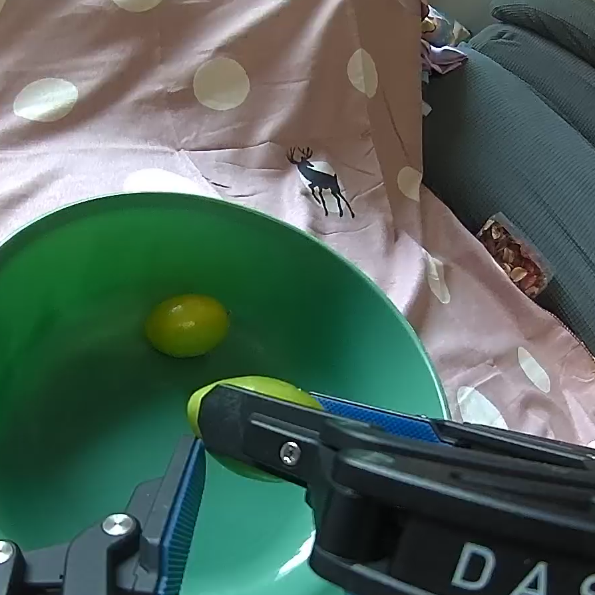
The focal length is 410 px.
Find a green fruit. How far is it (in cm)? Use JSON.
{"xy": [185, 327], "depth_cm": 21.3}
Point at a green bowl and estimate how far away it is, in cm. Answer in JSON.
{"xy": [55, 408], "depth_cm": 17.7}
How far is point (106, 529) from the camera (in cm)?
7.6
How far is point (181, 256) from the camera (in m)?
0.218
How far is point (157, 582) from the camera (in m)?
0.068
